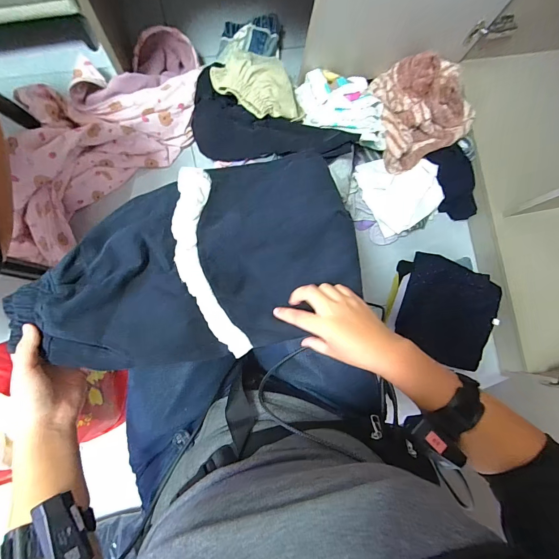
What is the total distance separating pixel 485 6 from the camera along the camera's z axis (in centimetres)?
82.3

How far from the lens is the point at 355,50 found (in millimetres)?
886

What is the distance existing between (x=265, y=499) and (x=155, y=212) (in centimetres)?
33.5

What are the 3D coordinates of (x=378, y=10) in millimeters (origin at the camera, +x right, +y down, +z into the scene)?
(246, -660, 847)

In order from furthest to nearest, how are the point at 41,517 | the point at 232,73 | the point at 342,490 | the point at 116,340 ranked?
the point at 232,73, the point at 116,340, the point at 41,517, the point at 342,490

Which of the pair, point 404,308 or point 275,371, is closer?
point 275,371

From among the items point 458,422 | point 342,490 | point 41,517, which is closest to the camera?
point 342,490

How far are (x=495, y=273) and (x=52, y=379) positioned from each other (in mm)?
1084

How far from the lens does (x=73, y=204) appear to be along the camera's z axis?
33.76 inches

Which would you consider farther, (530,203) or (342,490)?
(530,203)

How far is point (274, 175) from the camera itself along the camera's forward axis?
0.443 meters

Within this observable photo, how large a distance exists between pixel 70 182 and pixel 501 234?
1.172 m

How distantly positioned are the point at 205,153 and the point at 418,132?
1.935 ft

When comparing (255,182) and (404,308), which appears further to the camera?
(404,308)

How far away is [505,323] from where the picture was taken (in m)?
0.928

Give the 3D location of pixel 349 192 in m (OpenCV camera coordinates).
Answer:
(0.189, -0.228, 0.878)

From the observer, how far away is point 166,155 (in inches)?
36.45

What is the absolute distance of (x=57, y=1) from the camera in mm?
812

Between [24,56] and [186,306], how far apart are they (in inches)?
33.98

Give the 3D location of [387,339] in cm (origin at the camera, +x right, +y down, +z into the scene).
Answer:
(12.9, 7.3, 37.2)

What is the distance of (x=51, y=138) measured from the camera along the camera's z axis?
28.06 inches

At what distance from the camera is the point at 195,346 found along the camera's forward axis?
1.343ft

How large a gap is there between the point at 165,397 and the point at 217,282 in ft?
0.589
